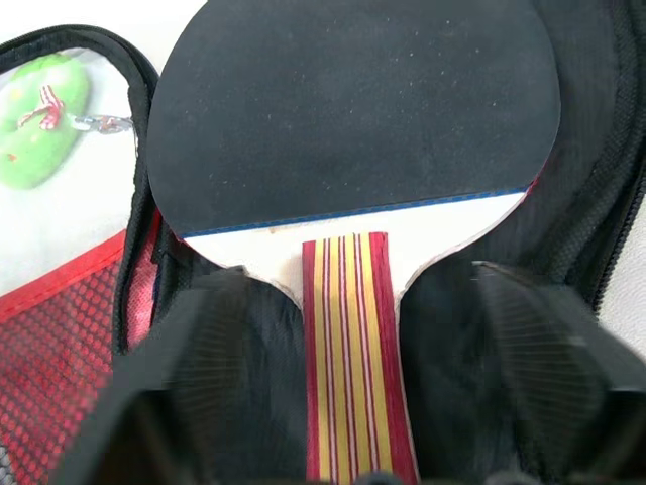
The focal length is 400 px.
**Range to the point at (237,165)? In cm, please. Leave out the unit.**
15.1

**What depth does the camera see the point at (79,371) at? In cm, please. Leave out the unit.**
14.7

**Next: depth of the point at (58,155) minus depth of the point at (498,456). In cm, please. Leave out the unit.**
10.6

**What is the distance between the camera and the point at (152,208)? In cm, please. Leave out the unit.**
15.7

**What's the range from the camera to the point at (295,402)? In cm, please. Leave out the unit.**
12.0

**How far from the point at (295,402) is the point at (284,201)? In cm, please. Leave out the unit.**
6.6

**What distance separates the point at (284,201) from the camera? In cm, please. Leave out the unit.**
14.1

